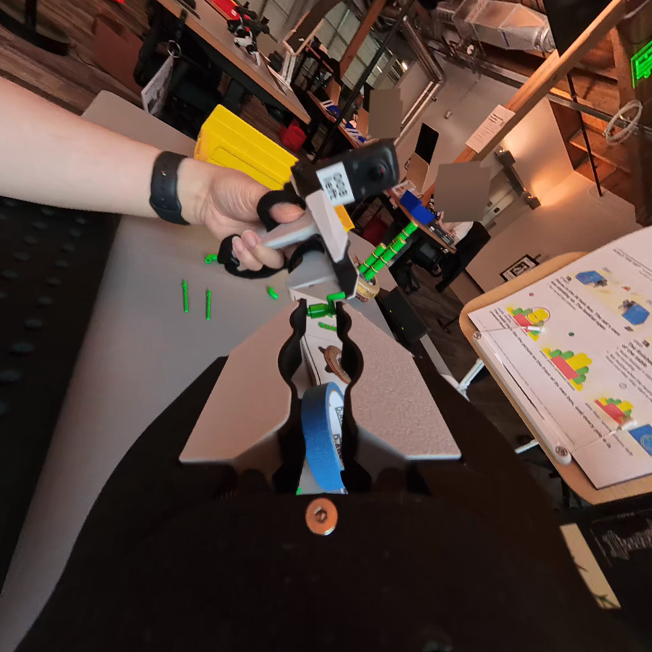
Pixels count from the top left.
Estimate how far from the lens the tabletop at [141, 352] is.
Approximately 9.8in

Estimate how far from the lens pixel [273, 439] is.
Approximately 2.7in

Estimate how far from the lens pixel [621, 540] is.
Approximately 10.4in

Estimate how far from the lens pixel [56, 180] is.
Approximately 9.5in

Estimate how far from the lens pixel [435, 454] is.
Approximately 2.5in

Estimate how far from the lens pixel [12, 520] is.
Approximately 5.5in

